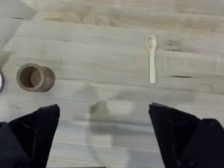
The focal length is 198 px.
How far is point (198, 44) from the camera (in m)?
0.463
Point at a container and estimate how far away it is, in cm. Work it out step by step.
Position in the image: (35, 77)
Endpoints: (17, 75), (55, 79)
Size in pixels = √((55 − 17)² + (79 − 75)²) = 38 px
Actual size ≈ 8.1 cm
Depth = focal length × actual size ÷ size in pixels = 198 × 8.1 ÷ 38 = 42.2 cm
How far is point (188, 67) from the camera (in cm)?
46.2
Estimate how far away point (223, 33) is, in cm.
46.4
